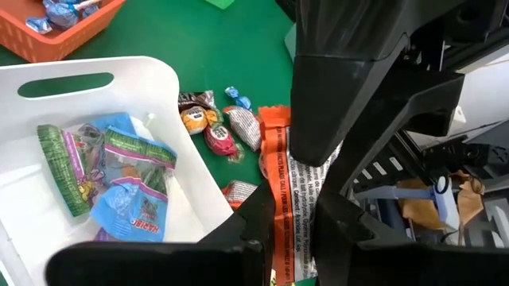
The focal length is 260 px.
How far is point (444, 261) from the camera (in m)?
0.034
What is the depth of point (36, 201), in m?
0.185
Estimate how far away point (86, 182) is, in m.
0.177
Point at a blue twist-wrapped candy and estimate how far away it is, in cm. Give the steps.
Location: (242, 102)
Endpoints: (226, 88), (250, 108)
Apparent span = √((250 − 226)² + (108 − 88)²) = 31 px
Actual span ≈ 4.2 cm
Distance = focal length × actual span ÷ apparent span = 260 × 4.2 ÷ 31 = 35.2 cm
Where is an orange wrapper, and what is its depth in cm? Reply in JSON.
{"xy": [296, 179], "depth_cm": 8.6}
